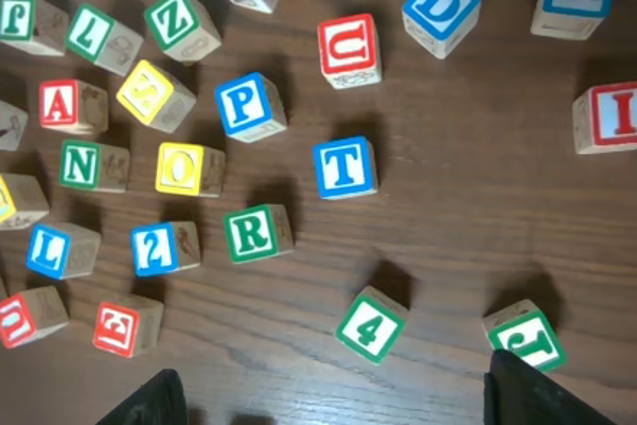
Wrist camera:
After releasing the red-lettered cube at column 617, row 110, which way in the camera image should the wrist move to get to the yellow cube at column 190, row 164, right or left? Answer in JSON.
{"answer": "left"}

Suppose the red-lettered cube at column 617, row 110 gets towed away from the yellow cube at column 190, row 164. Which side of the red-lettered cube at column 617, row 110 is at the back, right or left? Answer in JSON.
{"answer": "left"}

